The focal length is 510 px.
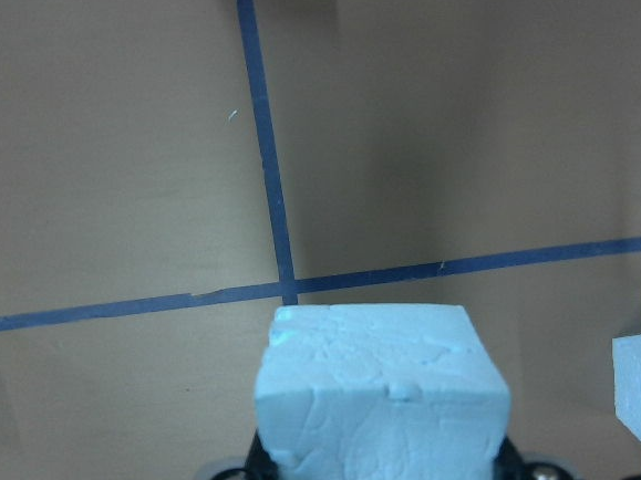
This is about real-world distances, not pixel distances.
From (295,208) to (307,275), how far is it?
45 millimetres

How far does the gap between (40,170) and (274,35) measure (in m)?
0.17

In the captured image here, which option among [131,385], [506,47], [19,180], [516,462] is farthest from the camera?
[131,385]

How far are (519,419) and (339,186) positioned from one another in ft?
0.68

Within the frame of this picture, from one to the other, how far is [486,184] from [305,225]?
11.6cm

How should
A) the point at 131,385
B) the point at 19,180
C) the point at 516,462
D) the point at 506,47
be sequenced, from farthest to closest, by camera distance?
the point at 131,385, the point at 19,180, the point at 506,47, the point at 516,462

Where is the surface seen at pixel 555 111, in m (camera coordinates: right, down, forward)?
(0.142, -0.078, 0.307)

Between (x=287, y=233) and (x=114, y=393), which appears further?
(x=114, y=393)

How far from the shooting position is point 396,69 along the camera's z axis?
30.4 cm

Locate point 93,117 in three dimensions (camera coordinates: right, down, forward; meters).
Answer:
(-0.137, -0.074, 0.313)

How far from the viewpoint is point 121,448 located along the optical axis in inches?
14.27

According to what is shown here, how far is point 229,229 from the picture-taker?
0.33 metres

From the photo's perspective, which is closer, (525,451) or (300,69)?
(300,69)

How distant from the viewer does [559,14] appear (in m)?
0.29

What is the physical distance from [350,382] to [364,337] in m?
0.02

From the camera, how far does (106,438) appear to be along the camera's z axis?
0.36 m

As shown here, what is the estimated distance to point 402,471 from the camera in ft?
0.37

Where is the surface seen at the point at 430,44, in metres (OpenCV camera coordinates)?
(0.064, -0.115, 0.300)

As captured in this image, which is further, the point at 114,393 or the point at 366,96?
the point at 114,393

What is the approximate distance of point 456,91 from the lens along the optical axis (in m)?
0.31

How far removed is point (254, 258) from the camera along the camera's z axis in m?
0.33

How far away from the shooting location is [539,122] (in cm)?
30.9
